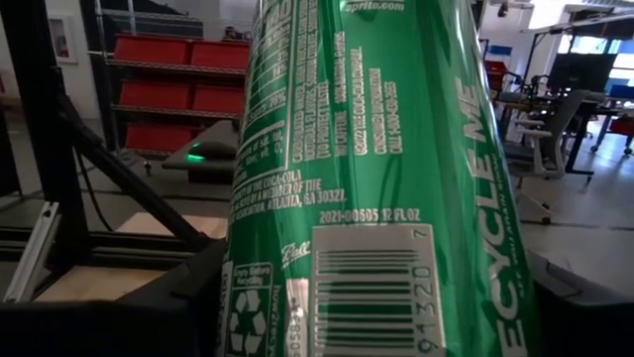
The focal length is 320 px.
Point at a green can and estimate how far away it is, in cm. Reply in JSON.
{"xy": [374, 269], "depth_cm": 5.7}
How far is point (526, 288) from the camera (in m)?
0.062
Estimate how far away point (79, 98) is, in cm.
313.9
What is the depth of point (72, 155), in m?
0.444
